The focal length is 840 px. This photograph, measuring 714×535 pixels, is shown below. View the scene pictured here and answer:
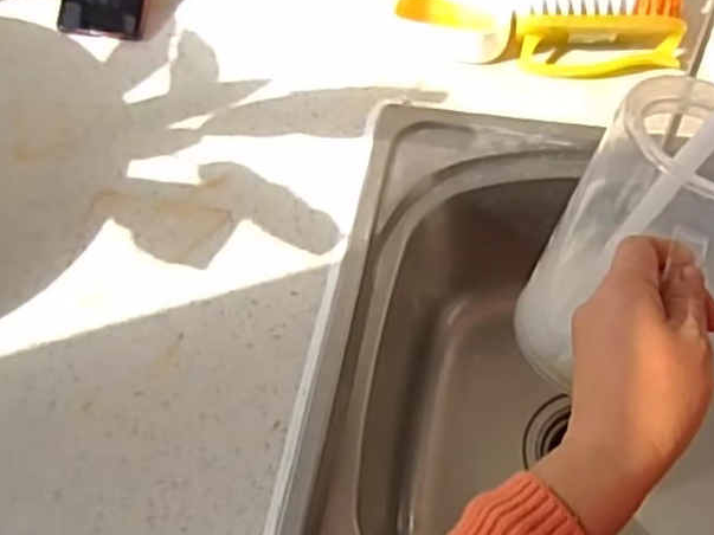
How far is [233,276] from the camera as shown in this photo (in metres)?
0.639

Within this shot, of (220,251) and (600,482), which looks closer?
(600,482)

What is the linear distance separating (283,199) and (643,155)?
0.322 meters

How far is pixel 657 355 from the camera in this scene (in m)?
0.336

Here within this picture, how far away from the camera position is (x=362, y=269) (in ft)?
2.036

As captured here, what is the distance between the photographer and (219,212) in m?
0.669

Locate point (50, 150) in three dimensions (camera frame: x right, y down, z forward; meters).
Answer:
(-0.237, -0.091, 0.714)

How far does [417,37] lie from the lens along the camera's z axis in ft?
2.364

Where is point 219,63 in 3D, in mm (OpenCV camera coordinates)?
(-111, -171, 739)

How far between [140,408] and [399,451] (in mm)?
214

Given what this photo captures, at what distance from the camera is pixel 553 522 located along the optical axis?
0.315 metres

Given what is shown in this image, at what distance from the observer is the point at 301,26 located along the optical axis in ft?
2.453

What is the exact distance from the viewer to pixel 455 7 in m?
0.715

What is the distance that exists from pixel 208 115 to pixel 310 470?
315 mm

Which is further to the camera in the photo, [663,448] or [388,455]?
[388,455]

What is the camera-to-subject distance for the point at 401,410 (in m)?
0.709

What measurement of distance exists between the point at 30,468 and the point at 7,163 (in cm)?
25.4

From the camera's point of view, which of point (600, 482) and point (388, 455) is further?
point (388, 455)

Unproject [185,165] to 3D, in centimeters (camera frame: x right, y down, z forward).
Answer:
(-13.0, -7.9, 69.2)

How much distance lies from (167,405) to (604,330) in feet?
1.117

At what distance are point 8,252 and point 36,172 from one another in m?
0.072
